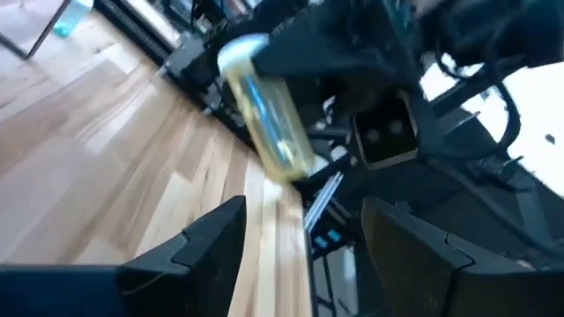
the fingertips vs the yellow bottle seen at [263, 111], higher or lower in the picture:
Lower.
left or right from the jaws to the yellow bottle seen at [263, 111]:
Left.
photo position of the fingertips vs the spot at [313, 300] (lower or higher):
Higher.
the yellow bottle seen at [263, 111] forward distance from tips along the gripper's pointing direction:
4.4 cm.
